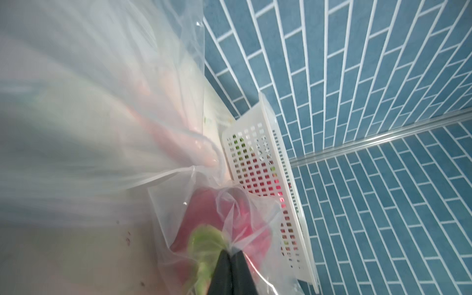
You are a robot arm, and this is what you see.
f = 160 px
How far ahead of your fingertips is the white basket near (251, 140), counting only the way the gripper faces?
Around 21.5 cm

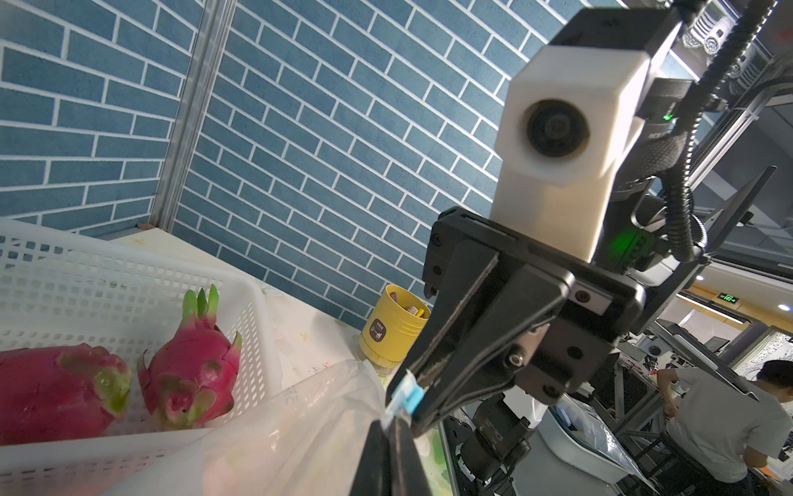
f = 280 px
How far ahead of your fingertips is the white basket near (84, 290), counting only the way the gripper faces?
Around 22.3 cm

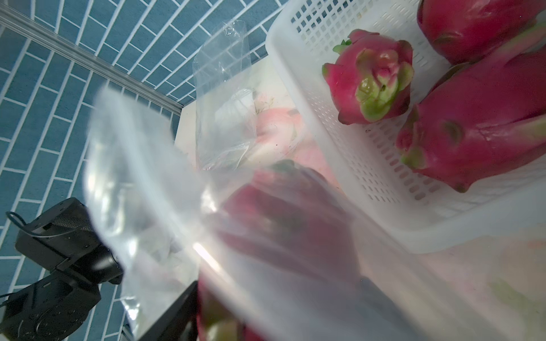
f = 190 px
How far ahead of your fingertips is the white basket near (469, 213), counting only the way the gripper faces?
Around 4.1 cm

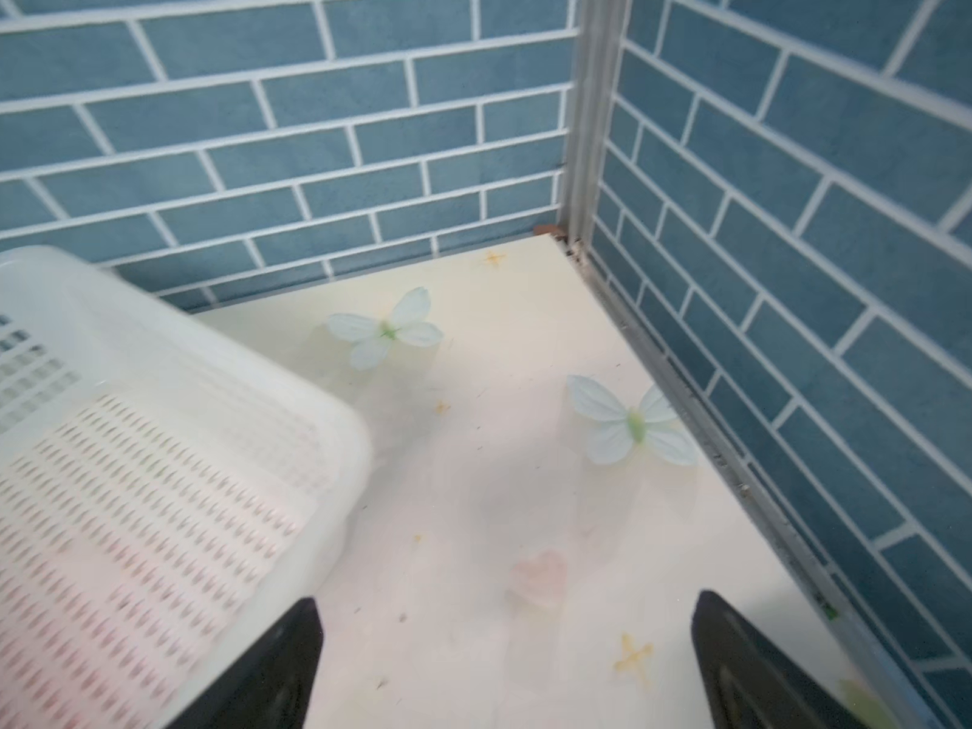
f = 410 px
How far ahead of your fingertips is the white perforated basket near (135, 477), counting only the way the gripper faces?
Around 18.2 cm

